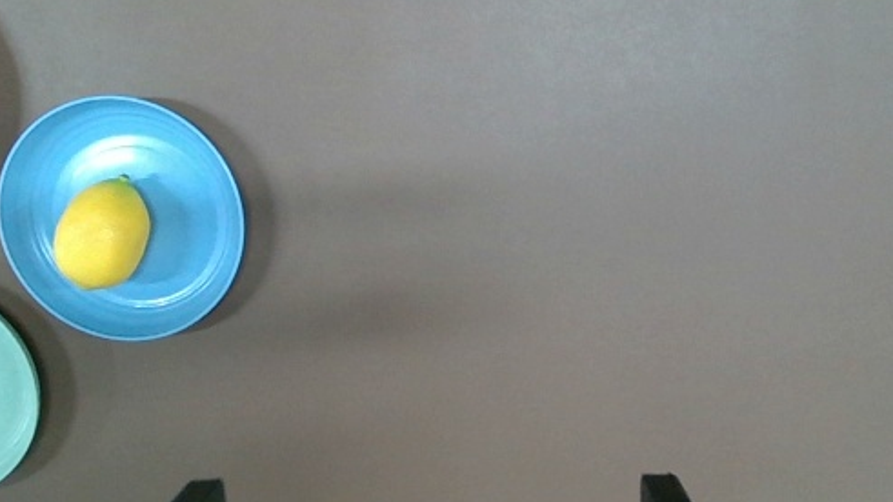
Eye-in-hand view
What width must the gripper clear to close on the lemon? approx. 0.078 m
How far is the blue plate from me, looking through this camera? approx. 0.565 m
In this picture, how far from the camera is the lemon? approx. 0.510 m
